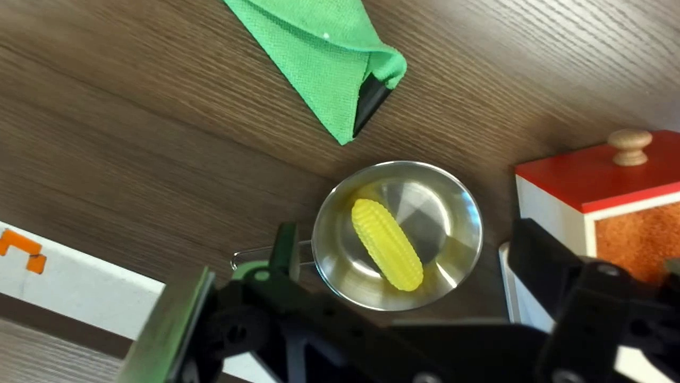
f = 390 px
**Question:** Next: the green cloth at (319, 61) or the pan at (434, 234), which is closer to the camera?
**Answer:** The green cloth

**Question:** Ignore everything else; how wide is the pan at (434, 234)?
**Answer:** Approx. 0.140 metres

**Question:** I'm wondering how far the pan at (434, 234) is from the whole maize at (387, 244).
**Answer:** Approx. 0.048 metres

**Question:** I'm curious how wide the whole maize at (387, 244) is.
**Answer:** Approx. 0.035 metres

